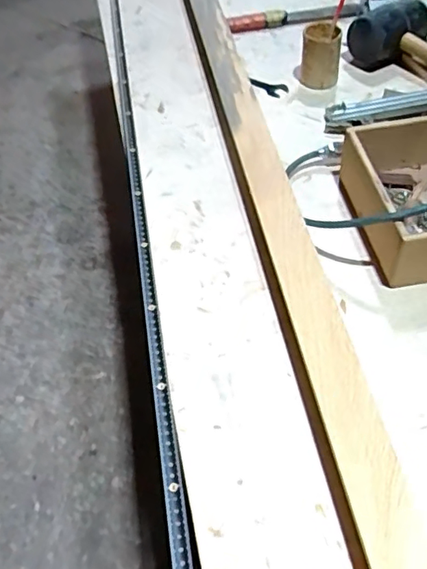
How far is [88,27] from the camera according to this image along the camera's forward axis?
7.574 ft

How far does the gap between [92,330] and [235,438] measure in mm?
1060

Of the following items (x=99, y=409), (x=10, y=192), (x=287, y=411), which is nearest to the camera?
(x=287, y=411)

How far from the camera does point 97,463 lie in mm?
1314

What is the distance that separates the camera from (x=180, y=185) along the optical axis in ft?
2.520

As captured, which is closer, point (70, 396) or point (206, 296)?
point (206, 296)

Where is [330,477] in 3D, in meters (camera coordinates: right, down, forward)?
(0.103, 0.169, 0.475)

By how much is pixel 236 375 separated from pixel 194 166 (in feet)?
1.136

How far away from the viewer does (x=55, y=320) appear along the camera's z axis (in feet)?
5.158

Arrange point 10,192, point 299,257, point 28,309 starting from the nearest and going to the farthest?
point 299,257 → point 28,309 → point 10,192

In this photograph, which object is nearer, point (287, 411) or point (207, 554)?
point (207, 554)

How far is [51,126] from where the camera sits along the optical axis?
201.6 centimetres

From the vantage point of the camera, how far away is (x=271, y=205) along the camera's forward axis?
2.178ft

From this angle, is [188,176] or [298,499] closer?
[298,499]

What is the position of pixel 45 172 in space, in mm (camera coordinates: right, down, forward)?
(-590, -393, 1905)

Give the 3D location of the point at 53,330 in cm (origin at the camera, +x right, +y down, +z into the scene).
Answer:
(-45.8, 13.1, 156.0)

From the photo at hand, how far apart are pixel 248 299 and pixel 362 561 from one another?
297 millimetres

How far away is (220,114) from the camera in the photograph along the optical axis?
0.819 meters

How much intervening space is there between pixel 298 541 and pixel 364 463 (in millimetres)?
92

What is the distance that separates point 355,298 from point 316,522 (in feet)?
0.857

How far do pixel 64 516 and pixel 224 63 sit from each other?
1036 mm

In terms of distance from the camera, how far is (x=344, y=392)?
1.617 feet

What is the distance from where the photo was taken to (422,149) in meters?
0.732
